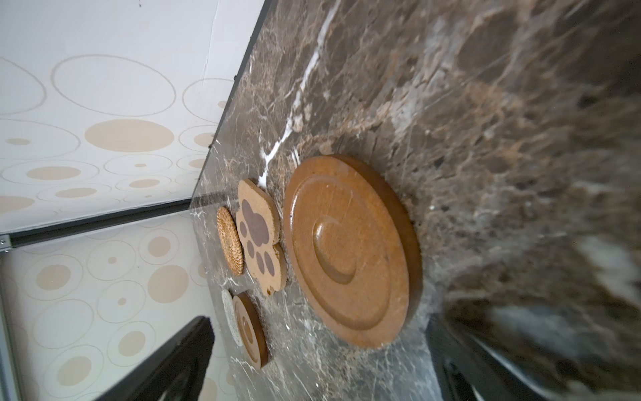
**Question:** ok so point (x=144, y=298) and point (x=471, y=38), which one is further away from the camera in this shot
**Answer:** point (x=144, y=298)

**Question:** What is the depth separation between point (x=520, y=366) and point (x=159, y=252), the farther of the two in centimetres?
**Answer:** about 61.7 centimetres

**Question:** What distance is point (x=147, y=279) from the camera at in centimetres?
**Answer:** about 66.6 centimetres

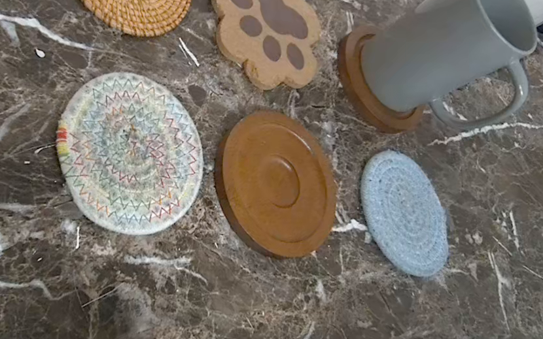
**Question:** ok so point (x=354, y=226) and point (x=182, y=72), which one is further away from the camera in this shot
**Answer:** point (x=354, y=226)

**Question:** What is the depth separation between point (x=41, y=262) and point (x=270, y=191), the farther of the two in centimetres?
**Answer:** about 11.3 centimetres

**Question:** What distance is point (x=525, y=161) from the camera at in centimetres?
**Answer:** about 62.0 centimetres

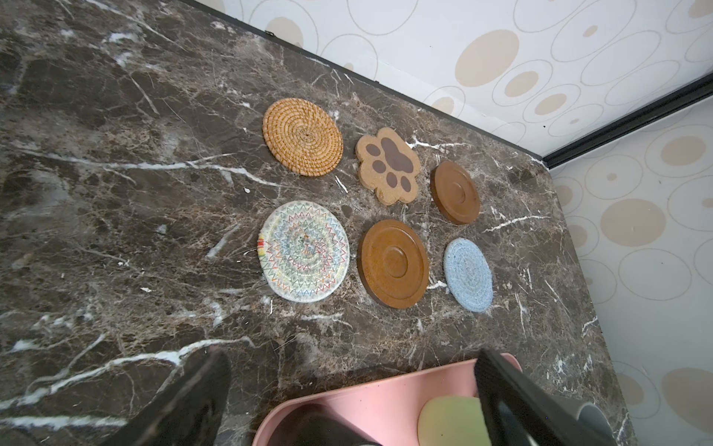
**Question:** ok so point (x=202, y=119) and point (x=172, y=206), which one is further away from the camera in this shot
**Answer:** point (x=202, y=119)

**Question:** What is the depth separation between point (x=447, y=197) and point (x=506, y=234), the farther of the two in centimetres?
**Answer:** about 6.8 centimetres

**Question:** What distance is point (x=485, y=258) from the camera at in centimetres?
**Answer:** about 42.2 centimetres

